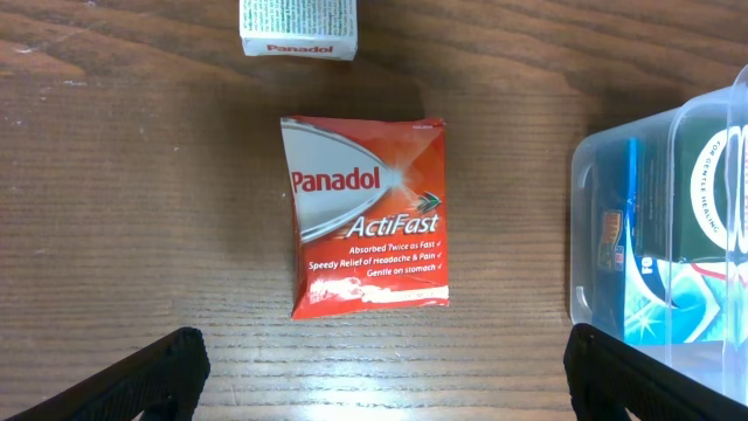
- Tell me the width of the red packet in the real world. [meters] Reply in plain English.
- The physical width of the red packet comes out to 0.063 m.
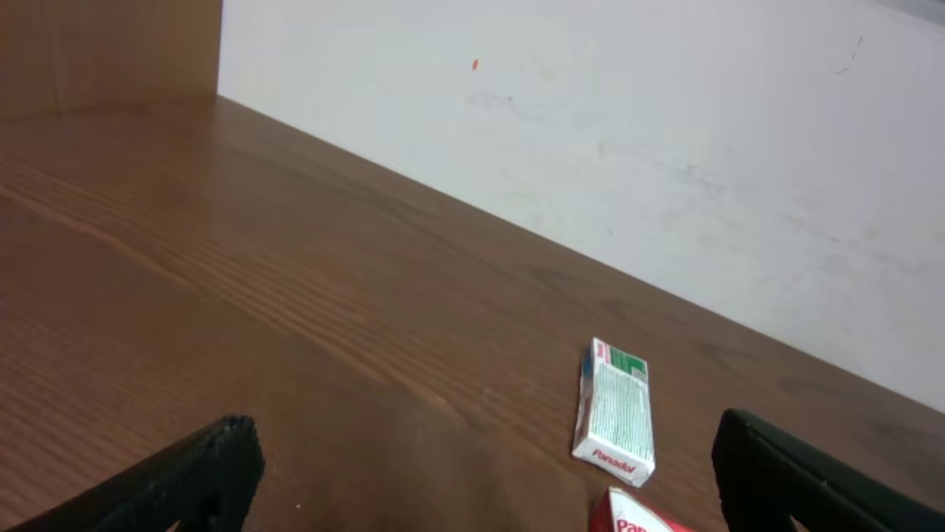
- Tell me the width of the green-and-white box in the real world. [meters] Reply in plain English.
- The physical width of the green-and-white box comes out to 0.052 m.
